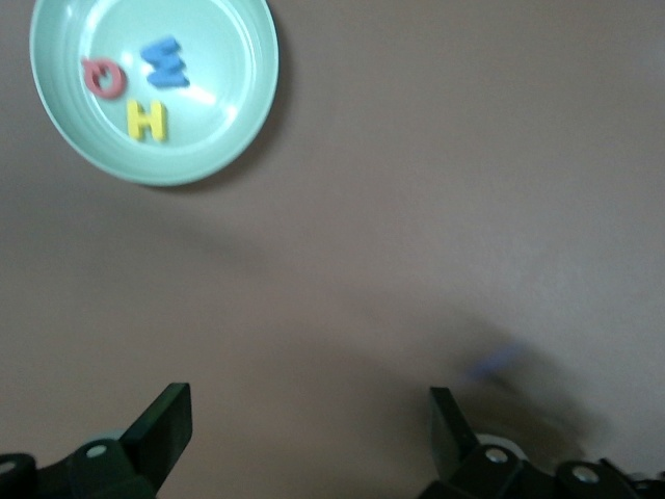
> From the fingertips, how would one move along the gripper's axes to arrive at the mint green plate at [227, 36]?
A: right by 8.2 centimeters; down by 22.9 centimeters; forward by 19.4 centimeters
B: right by 8.2 centimeters; up by 22.9 centimeters; forward by 19.4 centimeters
C: left by 8.2 centimeters; up by 22.9 centimeters; forward by 19.4 centimeters
D: left by 8.2 centimeters; down by 22.9 centimeters; forward by 19.4 centimeters
C
> Figure out the distance from the fingertips to the red letter at [98, 68].
A: 33.7 centimeters
B: 20.2 centimeters
A
> Do I correct left or right to get aligned with the yellow letter at [139, 120]?
A: right
B: left
B
> How far ahead of your fingertips is the yellow letter at [139, 120], counting only the way the gripper faces?
A: 36.9 centimeters
B: 19.0 centimeters
C: 71.6 centimeters
D: 139.0 centimeters
B
